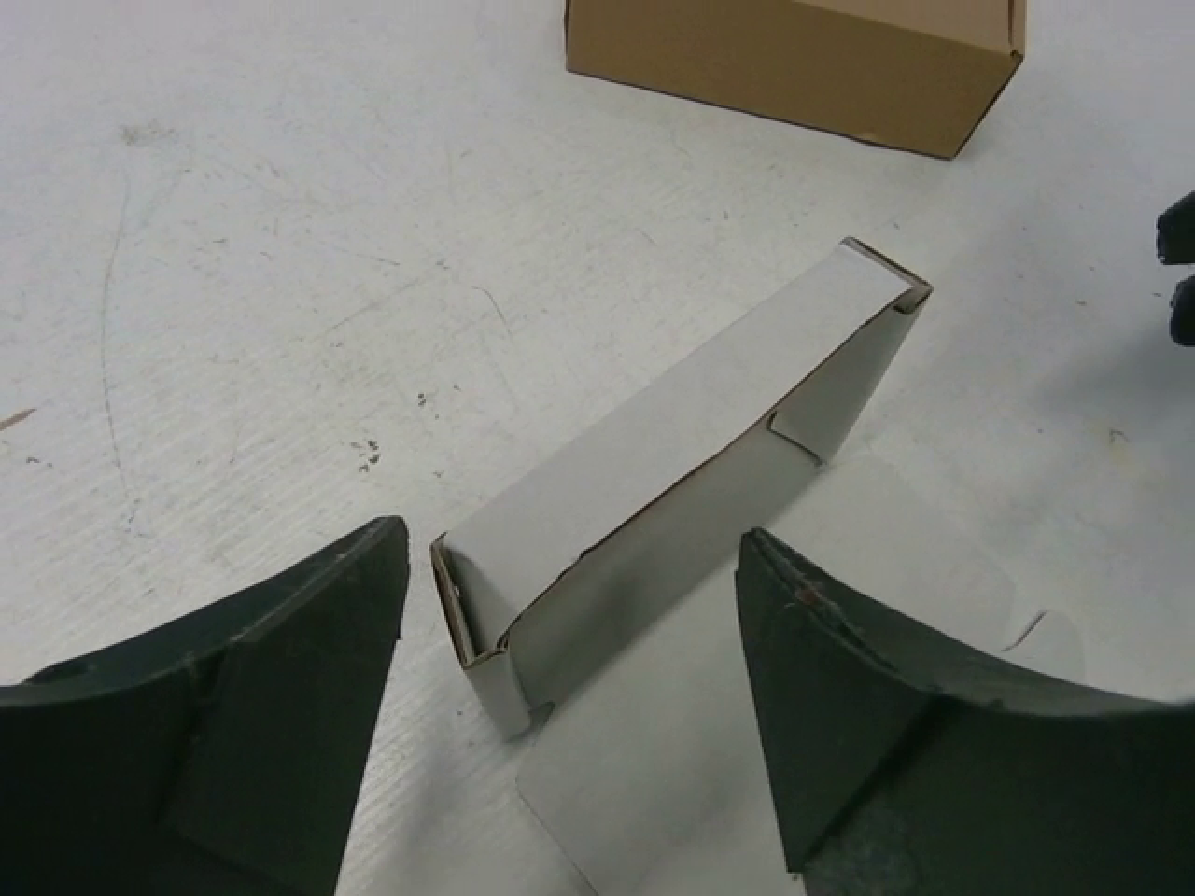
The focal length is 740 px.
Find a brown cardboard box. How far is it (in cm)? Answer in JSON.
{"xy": [893, 73], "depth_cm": 29.3}
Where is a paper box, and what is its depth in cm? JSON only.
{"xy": [579, 555], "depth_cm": 14.0}
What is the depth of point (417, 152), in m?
0.298
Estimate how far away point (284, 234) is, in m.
0.272
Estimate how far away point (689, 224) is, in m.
0.293
